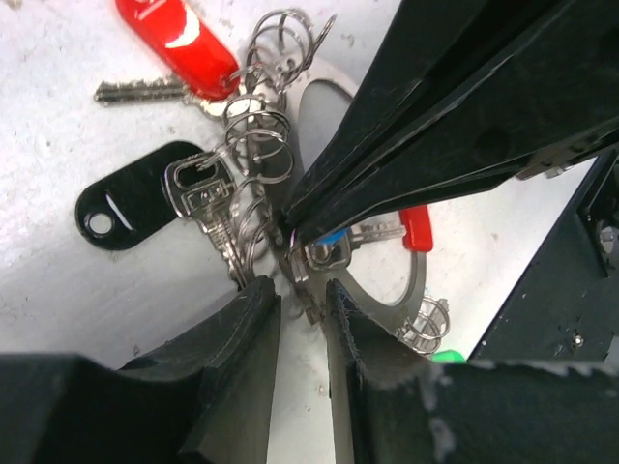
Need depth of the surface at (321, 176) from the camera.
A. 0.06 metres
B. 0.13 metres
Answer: B
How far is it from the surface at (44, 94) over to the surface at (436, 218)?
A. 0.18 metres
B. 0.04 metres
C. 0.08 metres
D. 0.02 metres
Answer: A
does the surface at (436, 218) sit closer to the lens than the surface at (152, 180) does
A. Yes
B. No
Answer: B
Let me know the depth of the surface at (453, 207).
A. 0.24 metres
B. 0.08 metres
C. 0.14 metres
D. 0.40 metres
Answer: A
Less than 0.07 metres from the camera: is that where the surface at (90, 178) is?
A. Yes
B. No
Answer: B
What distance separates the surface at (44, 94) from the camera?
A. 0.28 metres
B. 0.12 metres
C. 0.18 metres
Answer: B
